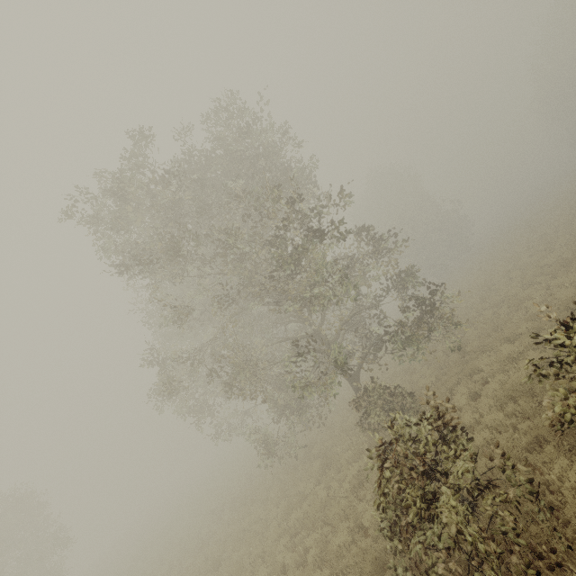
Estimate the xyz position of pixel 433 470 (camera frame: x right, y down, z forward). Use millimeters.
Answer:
(2567, 3218, 5086)

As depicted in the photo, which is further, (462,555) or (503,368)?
(503,368)

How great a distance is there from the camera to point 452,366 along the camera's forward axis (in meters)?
12.7

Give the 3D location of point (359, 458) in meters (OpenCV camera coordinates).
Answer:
(3.12, 7.43, 12.54)

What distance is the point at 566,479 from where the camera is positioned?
537 centimetres

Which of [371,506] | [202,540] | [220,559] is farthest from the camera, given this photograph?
[202,540]

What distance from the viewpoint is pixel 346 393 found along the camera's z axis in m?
22.4

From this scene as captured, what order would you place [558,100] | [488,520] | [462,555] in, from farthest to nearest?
[558,100]
[488,520]
[462,555]

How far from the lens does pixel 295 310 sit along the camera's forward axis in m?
15.3

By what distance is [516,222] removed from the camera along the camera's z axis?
3484 cm

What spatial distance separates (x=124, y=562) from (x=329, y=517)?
97.6 feet

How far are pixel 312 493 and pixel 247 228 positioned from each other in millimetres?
12572

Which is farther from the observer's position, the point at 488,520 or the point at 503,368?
the point at 503,368

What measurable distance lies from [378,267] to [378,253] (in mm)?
744

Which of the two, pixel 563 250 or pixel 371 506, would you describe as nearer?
pixel 371 506

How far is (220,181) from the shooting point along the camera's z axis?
600 inches
